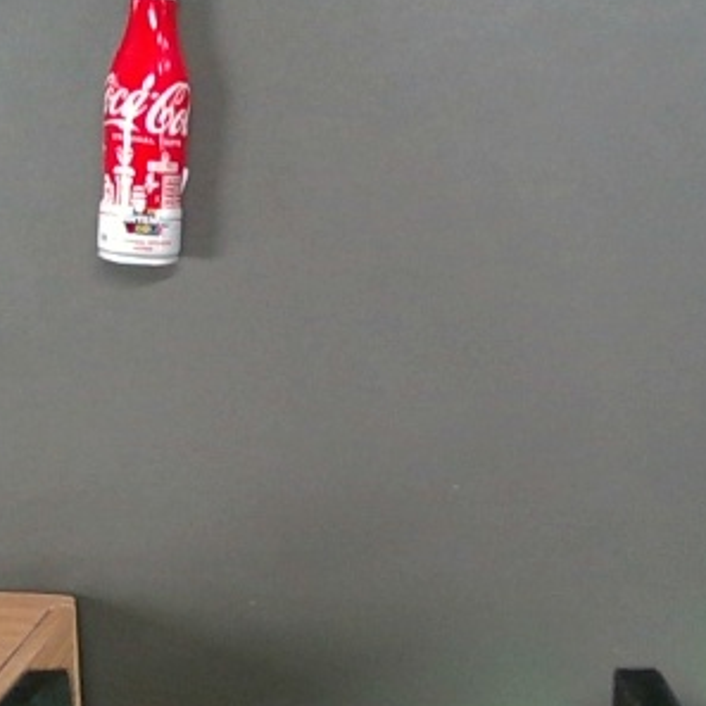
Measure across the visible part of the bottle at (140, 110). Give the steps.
Real size ≈ 5.1 cm
Endpoints: (106, 109), (189, 113)
Size in pixels = √((189 - 106)² + (113 - 109)²) = 83 px
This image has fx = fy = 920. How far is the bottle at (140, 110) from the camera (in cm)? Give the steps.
Depth = focal length · real size / size in pixels = 920 · 5.1 / 83 = 56.5 cm
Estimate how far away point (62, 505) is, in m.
0.67
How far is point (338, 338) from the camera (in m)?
0.64
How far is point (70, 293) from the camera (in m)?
0.64
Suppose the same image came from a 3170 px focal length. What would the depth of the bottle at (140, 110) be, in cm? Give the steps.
Depth = focal length · real size / size in pixels = 3170 · 5.1 / 83 = 194.8 cm
